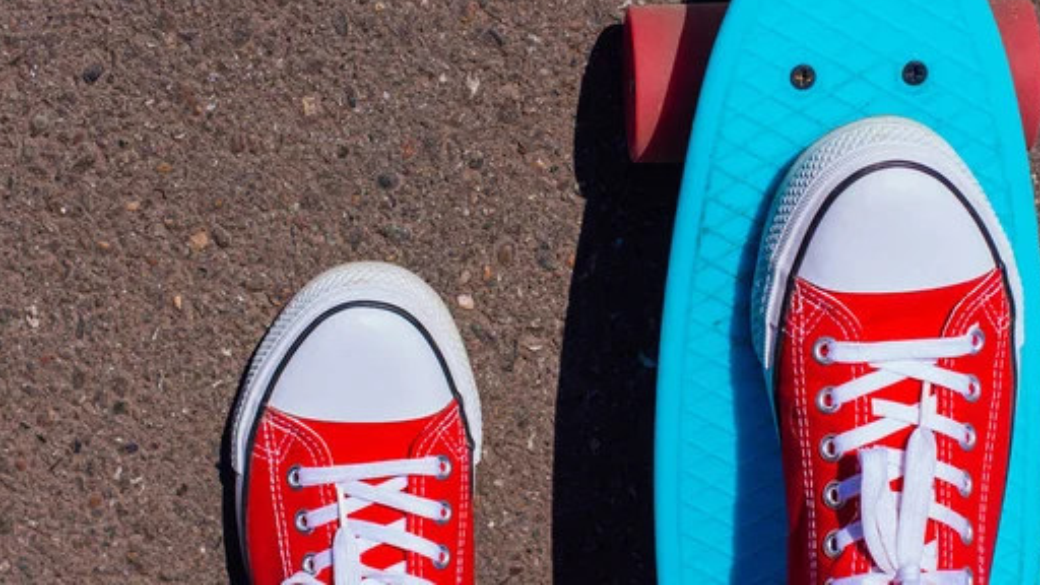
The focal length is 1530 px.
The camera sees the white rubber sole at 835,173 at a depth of 22.3 inches.
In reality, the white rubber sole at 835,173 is 4.3 inches wide.
